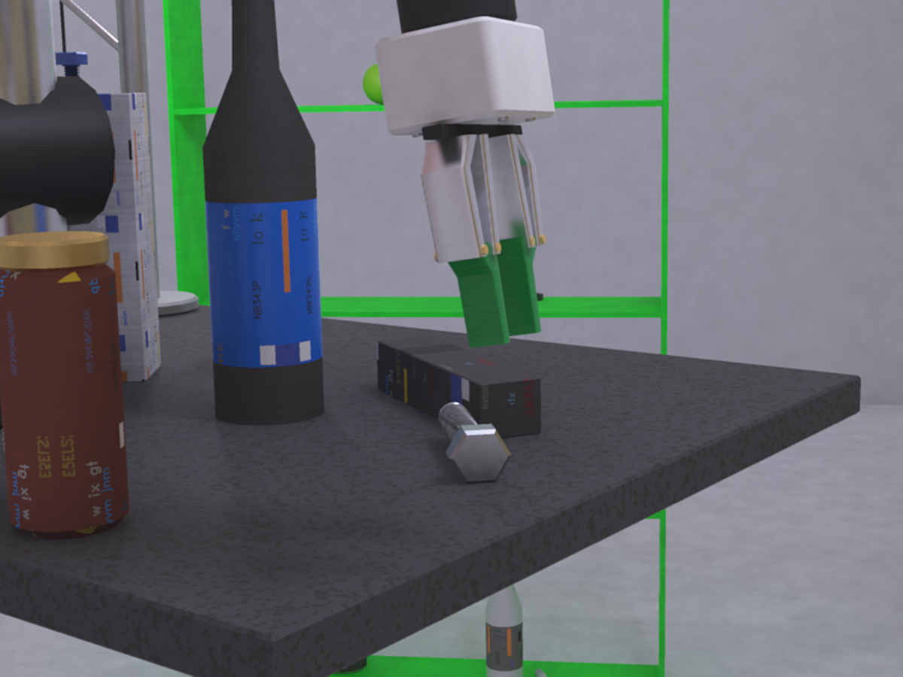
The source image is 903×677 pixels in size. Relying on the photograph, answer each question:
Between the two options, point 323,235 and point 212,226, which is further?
point 323,235

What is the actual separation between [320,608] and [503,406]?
0.316 m

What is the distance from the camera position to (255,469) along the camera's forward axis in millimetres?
864

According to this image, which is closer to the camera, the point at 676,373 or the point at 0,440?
the point at 0,440

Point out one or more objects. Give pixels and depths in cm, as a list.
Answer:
- jar [62, 385]: 71.8 cm

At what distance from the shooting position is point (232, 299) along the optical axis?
0.967m

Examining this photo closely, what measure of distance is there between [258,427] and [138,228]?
23.5 centimetres

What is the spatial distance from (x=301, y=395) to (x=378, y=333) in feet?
1.162

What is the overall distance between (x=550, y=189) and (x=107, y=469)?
147.62 inches

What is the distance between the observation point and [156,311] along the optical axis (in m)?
1.179

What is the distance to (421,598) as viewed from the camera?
0.680m

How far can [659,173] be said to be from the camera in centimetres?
436.9

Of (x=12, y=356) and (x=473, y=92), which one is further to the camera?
(x=12, y=356)

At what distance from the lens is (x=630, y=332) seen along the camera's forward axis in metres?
4.465

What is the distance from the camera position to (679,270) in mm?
4412

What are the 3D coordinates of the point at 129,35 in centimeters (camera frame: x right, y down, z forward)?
(-32.0, -30.1, 143.7)

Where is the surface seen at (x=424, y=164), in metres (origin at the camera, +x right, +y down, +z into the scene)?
(-0.012, -0.078, 0.650)

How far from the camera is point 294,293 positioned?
970 millimetres
